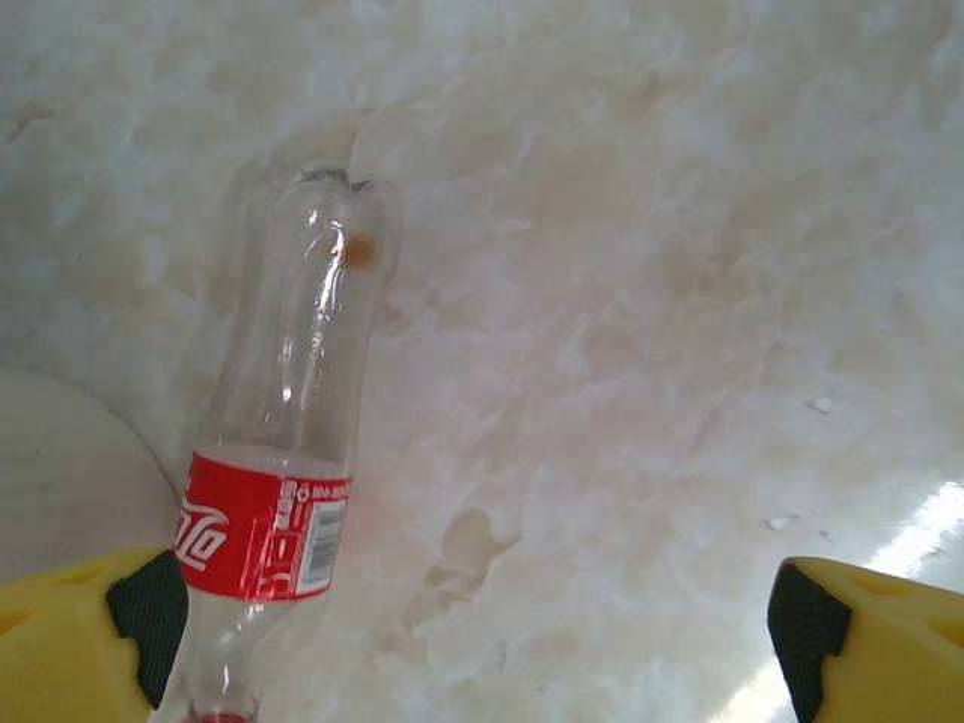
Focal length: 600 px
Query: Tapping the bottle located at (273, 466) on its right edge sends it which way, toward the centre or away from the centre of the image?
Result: away from the centre
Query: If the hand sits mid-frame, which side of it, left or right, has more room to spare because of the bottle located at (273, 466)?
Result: right
